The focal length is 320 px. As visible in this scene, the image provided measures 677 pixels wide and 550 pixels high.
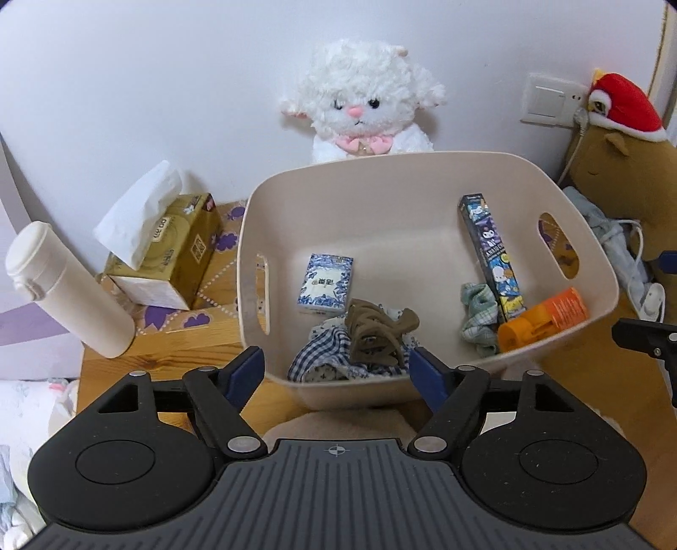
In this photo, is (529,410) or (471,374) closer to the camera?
(529,410)

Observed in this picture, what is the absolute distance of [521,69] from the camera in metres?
0.35

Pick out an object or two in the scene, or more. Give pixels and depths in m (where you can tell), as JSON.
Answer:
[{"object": "tissue box", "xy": [169, 250], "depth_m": 0.299}, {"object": "white plush lamb", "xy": [364, 102]}, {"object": "checked cloth", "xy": [326, 356]}, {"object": "blue-and-white tissue pack", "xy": [325, 284], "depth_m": 0.329}, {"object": "white flask", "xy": [64, 284]}, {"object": "green cloth", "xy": [478, 313]}]

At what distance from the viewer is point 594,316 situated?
224 millimetres

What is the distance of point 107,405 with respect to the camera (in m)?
0.07

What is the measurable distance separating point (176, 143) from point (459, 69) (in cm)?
39.0

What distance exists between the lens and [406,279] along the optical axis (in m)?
0.34

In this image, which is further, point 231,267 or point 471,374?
point 231,267

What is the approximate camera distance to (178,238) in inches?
12.09

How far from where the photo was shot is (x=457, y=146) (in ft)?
1.47

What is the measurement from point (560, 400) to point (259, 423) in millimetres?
254

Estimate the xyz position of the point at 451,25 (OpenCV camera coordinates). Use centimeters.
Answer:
(14.2, -33.7, 28.9)

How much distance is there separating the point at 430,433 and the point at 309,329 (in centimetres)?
24.6

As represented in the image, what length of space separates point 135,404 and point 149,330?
28.4 centimetres

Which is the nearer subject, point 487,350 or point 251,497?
point 251,497

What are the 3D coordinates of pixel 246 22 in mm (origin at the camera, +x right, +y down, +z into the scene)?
(-95, -257, 219)

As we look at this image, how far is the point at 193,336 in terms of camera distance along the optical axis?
0.31 meters

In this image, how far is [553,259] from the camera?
11.40 inches
